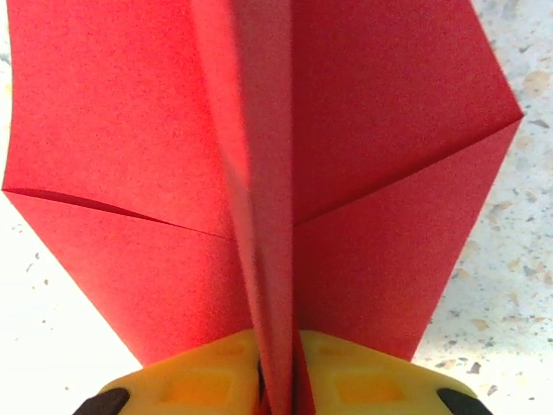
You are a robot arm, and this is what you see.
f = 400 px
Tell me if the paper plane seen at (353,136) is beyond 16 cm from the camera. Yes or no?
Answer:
No.
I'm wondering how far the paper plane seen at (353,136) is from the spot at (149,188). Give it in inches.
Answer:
1.7 in.
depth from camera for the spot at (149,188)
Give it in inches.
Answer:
3.3 in.
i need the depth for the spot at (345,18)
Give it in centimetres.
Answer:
6.9 cm.
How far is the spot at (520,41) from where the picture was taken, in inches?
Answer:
2.8 in.
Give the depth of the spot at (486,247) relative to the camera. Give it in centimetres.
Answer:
8.2 cm.
